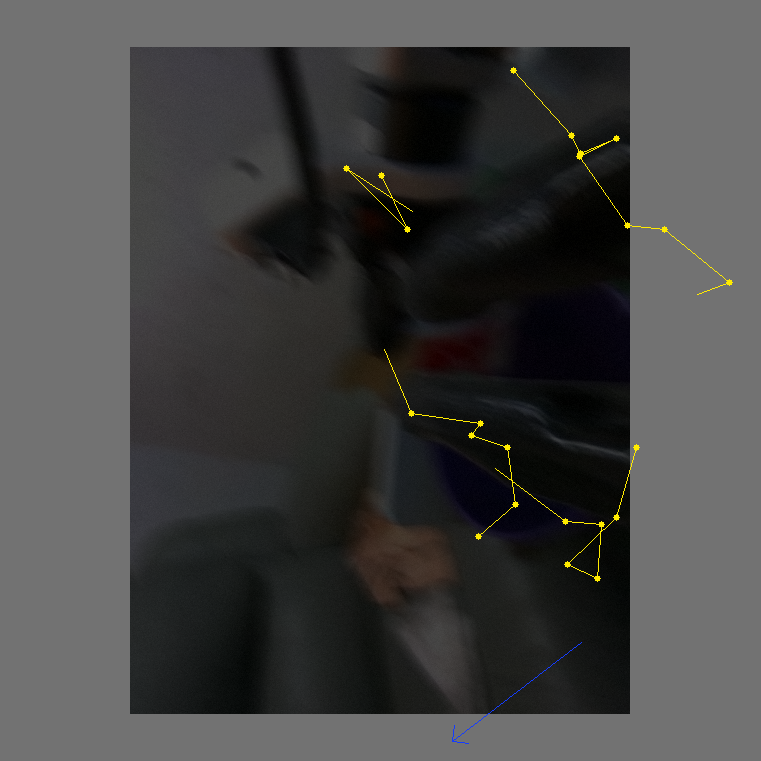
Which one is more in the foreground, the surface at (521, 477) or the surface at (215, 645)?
the surface at (521, 477)
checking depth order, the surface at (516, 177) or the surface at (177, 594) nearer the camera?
the surface at (516, 177)
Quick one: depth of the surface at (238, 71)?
0.85 m
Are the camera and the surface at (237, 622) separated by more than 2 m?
nope
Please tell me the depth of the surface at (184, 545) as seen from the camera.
1.06 m
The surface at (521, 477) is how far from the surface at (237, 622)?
1.03 m
